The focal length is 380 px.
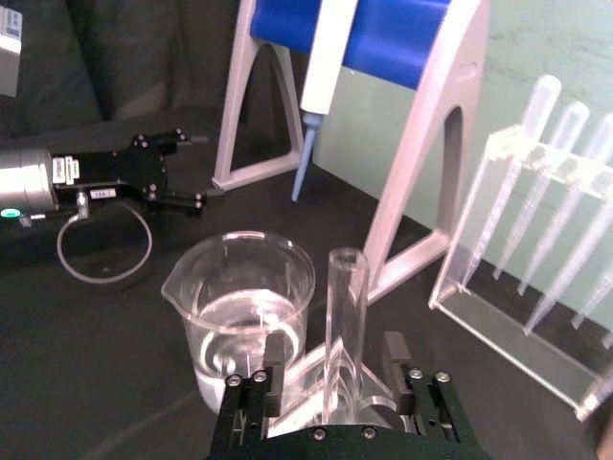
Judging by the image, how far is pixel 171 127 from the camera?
710 mm

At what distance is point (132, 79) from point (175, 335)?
0.563m

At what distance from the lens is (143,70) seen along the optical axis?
2.339ft

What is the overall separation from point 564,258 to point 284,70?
1.912ft

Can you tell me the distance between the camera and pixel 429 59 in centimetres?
28.8

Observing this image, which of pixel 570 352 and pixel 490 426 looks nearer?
pixel 490 426

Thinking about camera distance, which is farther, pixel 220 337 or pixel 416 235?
pixel 416 235

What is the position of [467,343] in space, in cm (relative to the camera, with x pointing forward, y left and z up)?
(35.8, -15.4, -10.8)

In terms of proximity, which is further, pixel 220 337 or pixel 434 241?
pixel 434 241

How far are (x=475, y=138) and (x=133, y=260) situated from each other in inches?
24.72

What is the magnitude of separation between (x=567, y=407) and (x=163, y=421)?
33.1 cm

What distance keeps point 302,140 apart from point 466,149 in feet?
0.997

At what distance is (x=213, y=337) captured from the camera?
0.221 meters

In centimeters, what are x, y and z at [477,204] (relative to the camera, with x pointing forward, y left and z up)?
(31.7, -14.5, 2.2)

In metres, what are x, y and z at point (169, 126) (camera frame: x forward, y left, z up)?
(0.715, 0.261, 0.199)

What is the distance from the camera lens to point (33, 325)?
35.6 cm

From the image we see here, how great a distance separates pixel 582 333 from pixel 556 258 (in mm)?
355

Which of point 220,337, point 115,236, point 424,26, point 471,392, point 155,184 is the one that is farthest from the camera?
point 115,236

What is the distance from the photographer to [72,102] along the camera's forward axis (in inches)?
25.98

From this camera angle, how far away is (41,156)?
328mm

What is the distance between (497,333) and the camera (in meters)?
0.365

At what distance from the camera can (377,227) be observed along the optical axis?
1.151 feet

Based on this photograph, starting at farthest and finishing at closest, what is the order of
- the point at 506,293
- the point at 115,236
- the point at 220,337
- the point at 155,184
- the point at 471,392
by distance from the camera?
1. the point at 115,236
2. the point at 506,293
3. the point at 155,184
4. the point at 471,392
5. the point at 220,337
